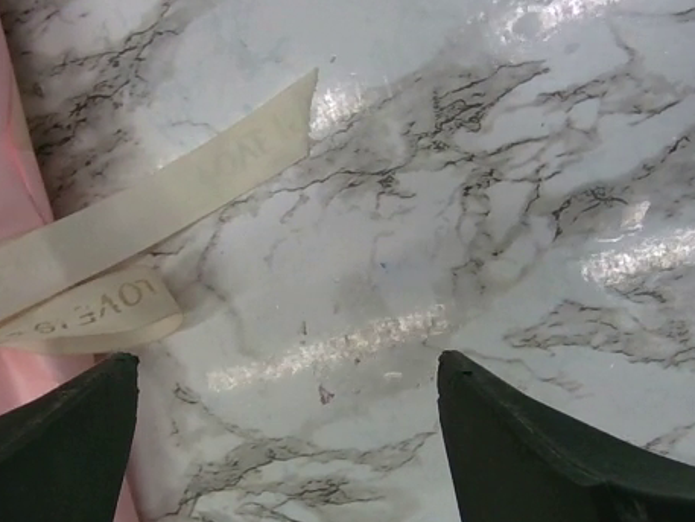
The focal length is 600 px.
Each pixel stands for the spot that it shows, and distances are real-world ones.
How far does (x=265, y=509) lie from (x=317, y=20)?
217 mm

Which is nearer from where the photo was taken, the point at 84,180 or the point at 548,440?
the point at 548,440

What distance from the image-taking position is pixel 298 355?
256 millimetres

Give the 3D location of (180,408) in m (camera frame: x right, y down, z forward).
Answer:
(-0.080, 0.070, 0.277)

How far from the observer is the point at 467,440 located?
12.1 centimetres

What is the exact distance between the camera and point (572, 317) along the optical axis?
0.742 feet

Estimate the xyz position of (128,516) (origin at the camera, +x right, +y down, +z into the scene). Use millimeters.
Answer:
(-105, 123, 274)

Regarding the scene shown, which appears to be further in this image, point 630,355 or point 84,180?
point 84,180

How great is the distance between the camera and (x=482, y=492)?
11.2cm

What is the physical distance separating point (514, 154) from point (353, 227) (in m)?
0.065

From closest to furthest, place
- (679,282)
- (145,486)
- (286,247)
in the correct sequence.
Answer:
(679,282) → (286,247) → (145,486)

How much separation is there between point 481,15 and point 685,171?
0.086m

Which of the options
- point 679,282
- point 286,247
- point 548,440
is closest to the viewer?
point 548,440

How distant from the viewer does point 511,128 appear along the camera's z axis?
216 mm

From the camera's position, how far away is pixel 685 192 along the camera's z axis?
208mm

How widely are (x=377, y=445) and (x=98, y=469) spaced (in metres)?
0.160

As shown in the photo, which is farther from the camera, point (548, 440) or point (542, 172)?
point (542, 172)

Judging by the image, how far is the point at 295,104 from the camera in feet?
0.757

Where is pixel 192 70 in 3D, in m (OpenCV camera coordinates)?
(-0.062, -0.075, 0.237)

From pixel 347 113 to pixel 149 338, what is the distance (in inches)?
4.89

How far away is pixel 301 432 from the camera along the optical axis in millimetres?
264

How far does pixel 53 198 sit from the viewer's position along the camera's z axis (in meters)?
0.265

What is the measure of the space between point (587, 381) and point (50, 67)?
25.4 cm
